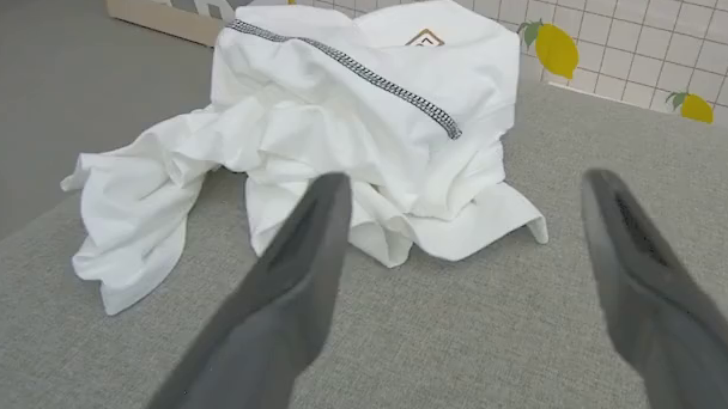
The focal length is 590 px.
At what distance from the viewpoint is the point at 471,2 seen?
0.996m

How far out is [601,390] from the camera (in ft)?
0.823

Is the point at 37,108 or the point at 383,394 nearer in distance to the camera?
the point at 383,394

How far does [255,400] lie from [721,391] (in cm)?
5.4

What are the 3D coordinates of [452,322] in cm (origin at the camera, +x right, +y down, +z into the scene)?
(4.3, 5.6, 28.4)

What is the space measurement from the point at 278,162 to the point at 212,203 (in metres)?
0.061

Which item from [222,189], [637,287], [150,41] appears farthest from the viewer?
[150,41]

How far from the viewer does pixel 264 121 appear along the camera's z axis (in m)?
0.333

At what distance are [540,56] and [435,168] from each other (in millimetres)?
756

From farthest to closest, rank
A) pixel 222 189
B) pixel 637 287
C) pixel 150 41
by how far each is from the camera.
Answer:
pixel 150 41 → pixel 222 189 → pixel 637 287

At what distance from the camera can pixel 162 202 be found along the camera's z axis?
32.8 cm

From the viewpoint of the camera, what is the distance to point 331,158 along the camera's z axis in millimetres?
320

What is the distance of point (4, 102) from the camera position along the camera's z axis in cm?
121.4

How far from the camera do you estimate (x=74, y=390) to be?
27.4cm

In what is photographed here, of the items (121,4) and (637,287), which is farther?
(121,4)

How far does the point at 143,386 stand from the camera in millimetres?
272

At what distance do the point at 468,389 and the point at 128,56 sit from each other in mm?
1347

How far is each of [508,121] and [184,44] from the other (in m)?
1.249

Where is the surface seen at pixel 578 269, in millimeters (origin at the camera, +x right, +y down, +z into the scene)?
(115, 35, 305)

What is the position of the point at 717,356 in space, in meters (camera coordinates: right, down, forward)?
(0.041, 0.018, 0.064)

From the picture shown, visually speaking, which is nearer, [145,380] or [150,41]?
[145,380]

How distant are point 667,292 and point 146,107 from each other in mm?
1246

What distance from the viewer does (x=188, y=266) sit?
326 millimetres
